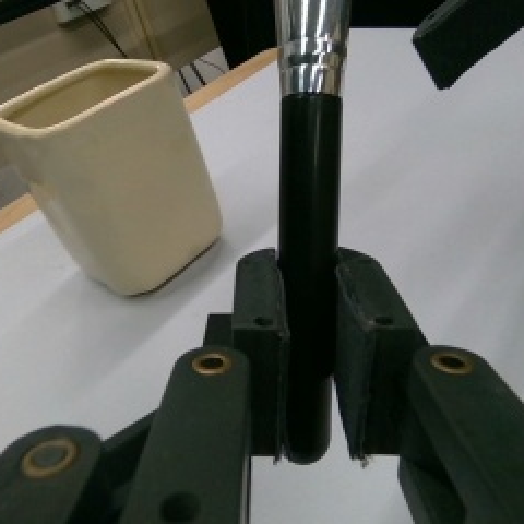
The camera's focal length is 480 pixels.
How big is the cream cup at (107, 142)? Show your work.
True span ≈ 12.8 cm
Endpoints: (65, 74), (186, 267)
Span in pixels = sqrt((186 - 65)^2 + (267 - 74)^2) = 228 px
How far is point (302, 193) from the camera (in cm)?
8.1
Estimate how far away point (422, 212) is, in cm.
27.1
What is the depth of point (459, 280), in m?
0.226
